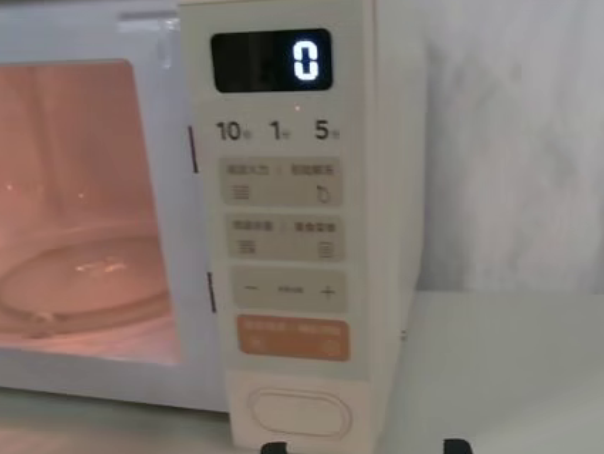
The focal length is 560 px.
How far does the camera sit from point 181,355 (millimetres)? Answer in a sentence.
The distance from the camera to point 181,355 is 344 millimetres.
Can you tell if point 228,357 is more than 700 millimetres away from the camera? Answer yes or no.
No.
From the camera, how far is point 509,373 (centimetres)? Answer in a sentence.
Point 509,373 is at a depth of 39.0 centimetres.
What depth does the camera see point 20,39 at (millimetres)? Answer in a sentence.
From the viewpoint of this photo, point 20,39 is 270 millimetres away.
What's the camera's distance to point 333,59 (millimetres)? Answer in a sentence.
The distance between the lens and point 333,59 is 236 millimetres.
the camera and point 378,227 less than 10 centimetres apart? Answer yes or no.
No.
